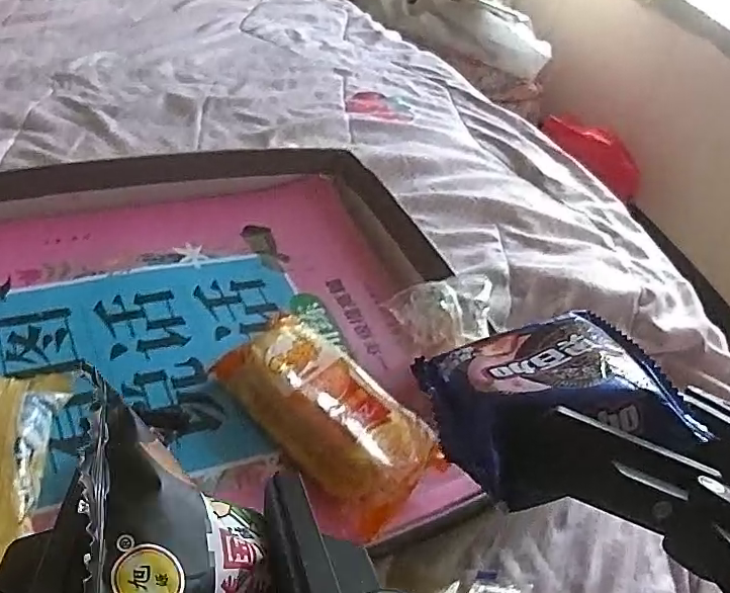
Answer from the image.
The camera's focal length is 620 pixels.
Operator: Quick check: how far is pixel (428,509) from pixel (185,219), in millimetres? No need to be exact.
Robot: approx 199 millimetres
Operator: Is pixel (504,382) nearer than 290 millimetres to the camera or not?
Robot: yes
Operator: Depth comparison between pixel (611,451) and pixel (119,492): which is farther?
Robot: Pixel (611,451) is further away.
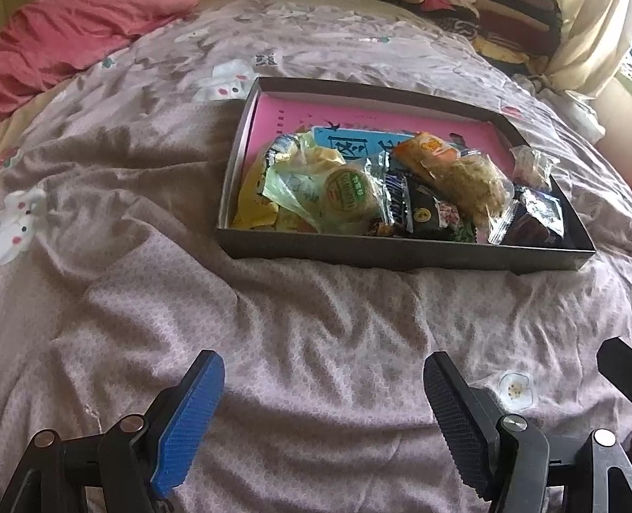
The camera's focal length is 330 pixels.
Operator: Quick check: how far is pixel (249,337) from pixel (208,97), in millimetres? No need to be exact.
Robot: approx 275 millimetres
Operator: Is pixel (208,97) nearer than 150 millimetres to the camera or not?
Robot: no
Operator: Depth comparison between pixel (132,44) and pixel (513,329): which is farther?
Robot: Pixel (132,44) is further away.
